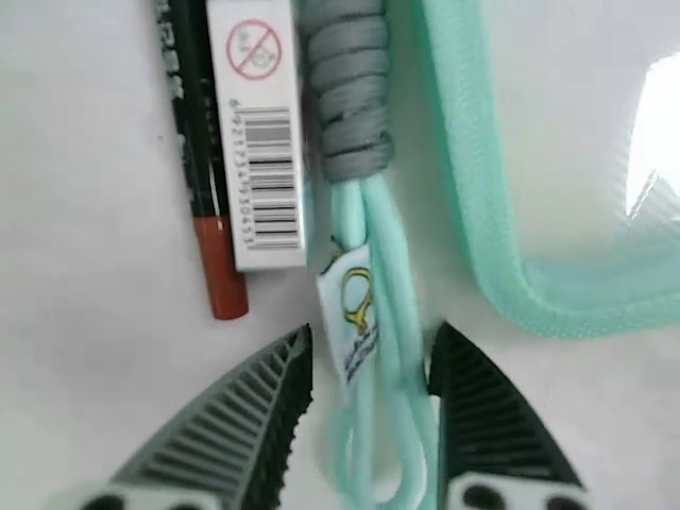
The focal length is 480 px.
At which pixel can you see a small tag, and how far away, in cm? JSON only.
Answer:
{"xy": [355, 308], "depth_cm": 11.7}

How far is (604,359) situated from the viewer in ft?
0.471

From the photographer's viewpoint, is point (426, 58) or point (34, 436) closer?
point (426, 58)

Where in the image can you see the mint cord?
(375, 266)

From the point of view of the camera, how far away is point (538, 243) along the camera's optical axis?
0.435ft

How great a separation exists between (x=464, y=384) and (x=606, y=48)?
8.7 cm

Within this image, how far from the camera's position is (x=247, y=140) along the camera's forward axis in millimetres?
107

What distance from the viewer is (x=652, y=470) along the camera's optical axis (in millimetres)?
156

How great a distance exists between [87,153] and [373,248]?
81 millimetres

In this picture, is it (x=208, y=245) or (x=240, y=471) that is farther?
(x=208, y=245)

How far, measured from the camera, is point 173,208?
0.437ft

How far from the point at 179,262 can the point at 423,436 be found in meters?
0.085

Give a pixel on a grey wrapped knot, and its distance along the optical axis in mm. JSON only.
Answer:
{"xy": [344, 96], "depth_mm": 105}

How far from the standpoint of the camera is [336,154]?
0.362 feet

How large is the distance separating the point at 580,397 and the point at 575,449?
1.8 cm

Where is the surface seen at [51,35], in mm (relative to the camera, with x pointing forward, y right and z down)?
(120, -72, -55)

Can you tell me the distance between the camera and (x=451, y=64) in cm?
10.4

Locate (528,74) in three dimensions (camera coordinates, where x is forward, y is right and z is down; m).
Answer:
(0.119, 0.046, -0.045)

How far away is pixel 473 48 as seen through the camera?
104 mm

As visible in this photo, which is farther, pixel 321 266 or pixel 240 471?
pixel 321 266
